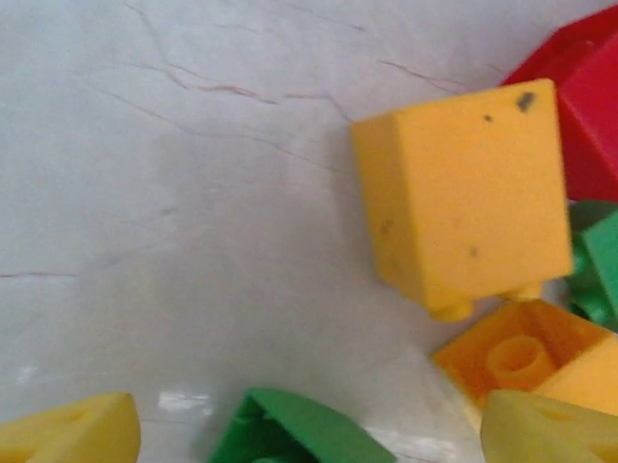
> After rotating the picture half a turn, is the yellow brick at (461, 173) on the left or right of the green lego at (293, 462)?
left
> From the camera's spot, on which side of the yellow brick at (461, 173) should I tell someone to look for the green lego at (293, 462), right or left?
left
